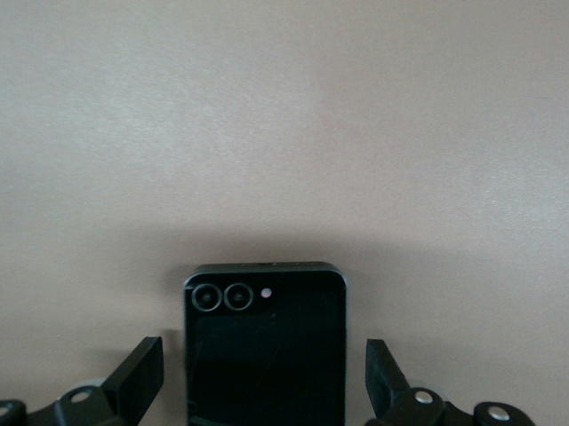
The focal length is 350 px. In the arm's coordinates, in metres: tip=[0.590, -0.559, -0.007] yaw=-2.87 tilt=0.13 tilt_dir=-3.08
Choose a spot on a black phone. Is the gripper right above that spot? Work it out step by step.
Black phone: at (265, 323)
Where the gripper would land: (265, 346)
Gap right in the picture ≈ -0.001 m
Gap up in the picture ≈ 0.021 m
Picture right, in the arm's axes = (cos(yaw), sin(yaw)) = (cos(-2.87), sin(-2.87)) = (-0.963, -0.268)
Picture up, in the arm's axes = (-sin(yaw), cos(yaw)) = (0.268, -0.963)
Move = gap right * picture right + gap up * picture up = -0.001 * (-0.963, -0.268) + 0.021 * (0.268, -0.963) = (0.007, -0.020) m
New position = tip + move = (0.590, -0.559) + (0.007, -0.020) = (0.597, -0.579) m
Distance to move = sqrt(0.007^2 + (-0.020)^2) = 0.021 m
Lined up (within 0.02 m)? 0.021 >= 0.02, so no
